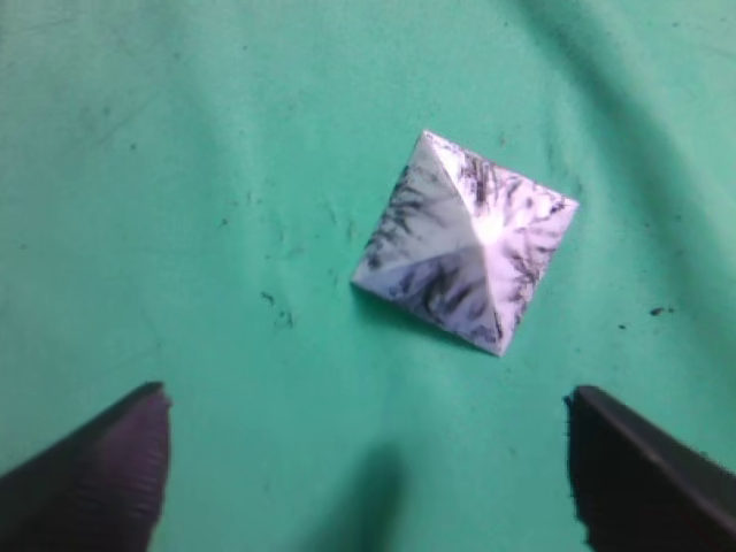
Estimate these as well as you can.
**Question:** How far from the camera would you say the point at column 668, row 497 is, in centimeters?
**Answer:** 7.7 centimeters.

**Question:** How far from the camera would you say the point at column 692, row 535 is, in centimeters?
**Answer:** 7.1 centimeters.

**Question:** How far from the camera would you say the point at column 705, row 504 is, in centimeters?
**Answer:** 7.3 centimeters.

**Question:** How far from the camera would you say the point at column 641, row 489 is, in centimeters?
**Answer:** 8.2 centimeters.

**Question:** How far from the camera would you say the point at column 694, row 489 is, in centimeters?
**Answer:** 7.6 centimeters.

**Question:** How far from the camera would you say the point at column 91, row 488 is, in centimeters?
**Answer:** 8.0 centimeters.

